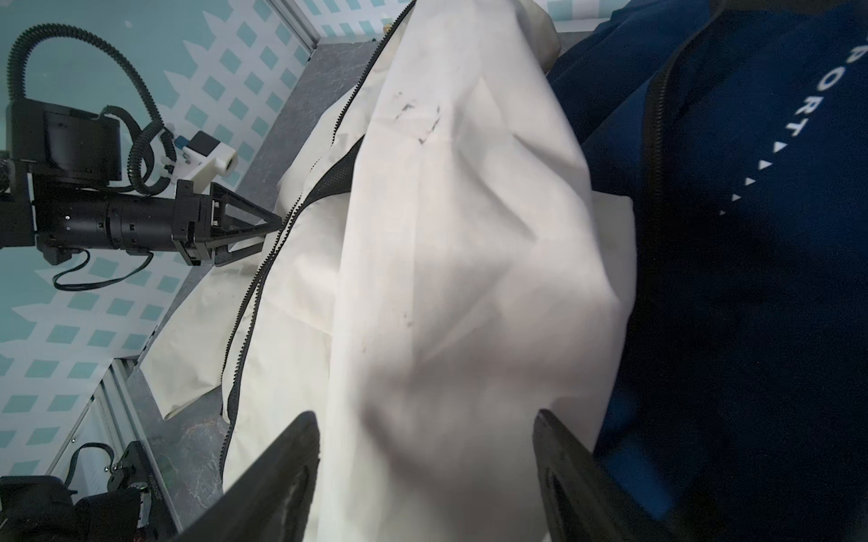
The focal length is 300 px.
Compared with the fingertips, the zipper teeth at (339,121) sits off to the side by 11.7 cm left.
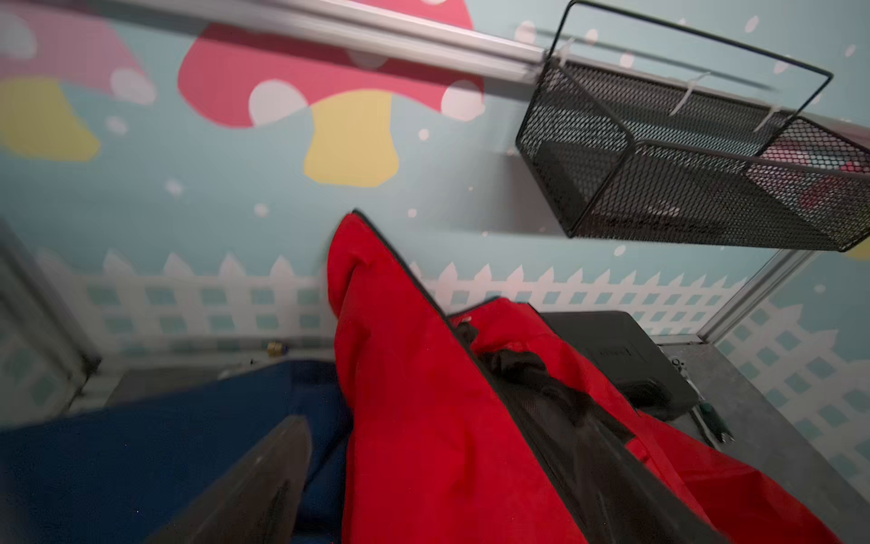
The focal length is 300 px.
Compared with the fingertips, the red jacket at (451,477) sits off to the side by 1.1 cm right.
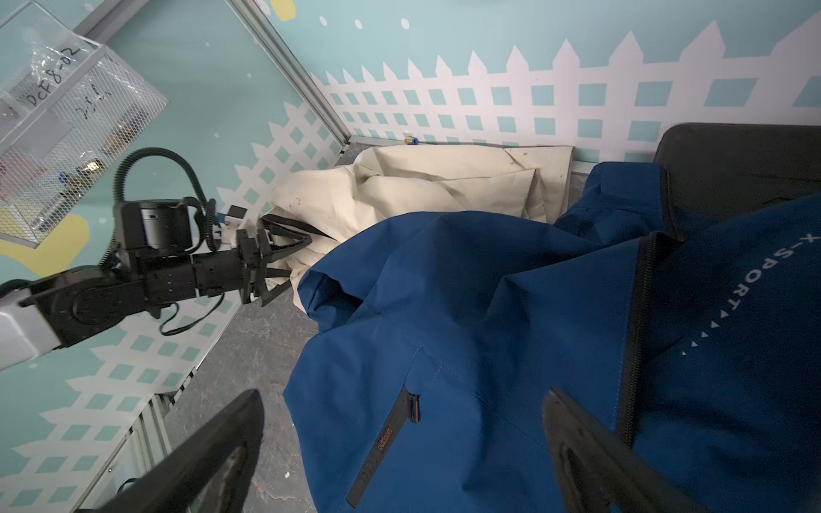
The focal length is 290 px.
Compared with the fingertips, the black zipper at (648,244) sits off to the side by 17.4 cm right.
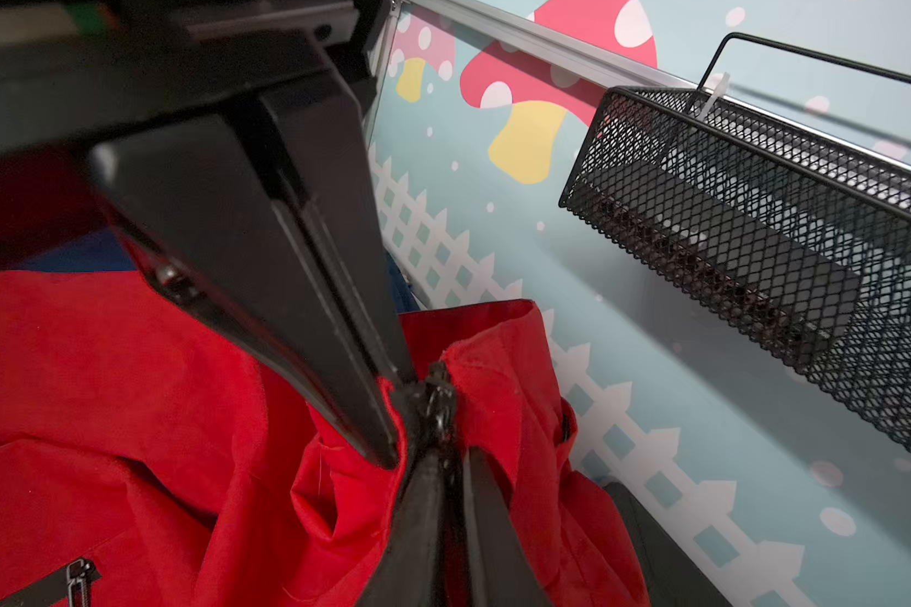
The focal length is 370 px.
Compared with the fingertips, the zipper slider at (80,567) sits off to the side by 23.9 cm left.
